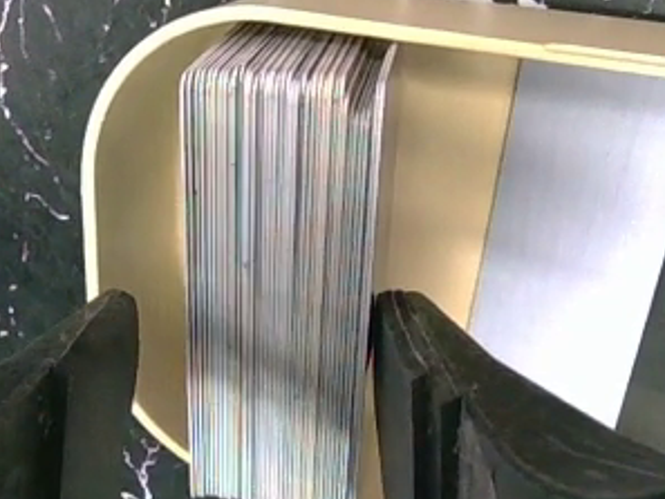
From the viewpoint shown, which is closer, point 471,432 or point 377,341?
point 471,432

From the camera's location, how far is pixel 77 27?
20.5 cm

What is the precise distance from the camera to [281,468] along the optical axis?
0.157 meters

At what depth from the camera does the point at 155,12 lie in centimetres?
19.8

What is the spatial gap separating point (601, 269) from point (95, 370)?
0.390 feet

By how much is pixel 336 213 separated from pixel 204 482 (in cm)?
6.3

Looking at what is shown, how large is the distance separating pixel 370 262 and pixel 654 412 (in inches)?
3.94

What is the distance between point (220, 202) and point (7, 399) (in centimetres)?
5.5

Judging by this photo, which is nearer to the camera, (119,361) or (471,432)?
(471,432)

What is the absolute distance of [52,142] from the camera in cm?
22.0

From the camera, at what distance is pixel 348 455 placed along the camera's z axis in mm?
153

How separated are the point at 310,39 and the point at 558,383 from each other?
0.104m

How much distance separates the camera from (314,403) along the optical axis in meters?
0.150

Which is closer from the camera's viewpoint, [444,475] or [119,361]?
[444,475]

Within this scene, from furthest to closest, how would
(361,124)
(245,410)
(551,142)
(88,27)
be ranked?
(88,27) → (551,142) → (245,410) → (361,124)

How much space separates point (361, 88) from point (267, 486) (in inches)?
2.91

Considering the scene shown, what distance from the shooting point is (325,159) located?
13.0 cm

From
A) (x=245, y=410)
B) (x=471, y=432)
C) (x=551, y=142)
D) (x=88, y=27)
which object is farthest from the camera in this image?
(x=88, y=27)

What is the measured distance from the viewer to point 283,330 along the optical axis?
0.476ft

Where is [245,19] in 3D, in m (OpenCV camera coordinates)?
(-0.015, -0.038, 0.145)

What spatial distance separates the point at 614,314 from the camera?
0.637 ft

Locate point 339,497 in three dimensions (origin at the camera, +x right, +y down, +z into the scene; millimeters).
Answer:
(1, 43, 157)

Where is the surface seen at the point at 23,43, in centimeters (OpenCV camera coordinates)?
(-7.6, -5.1, 21.1)
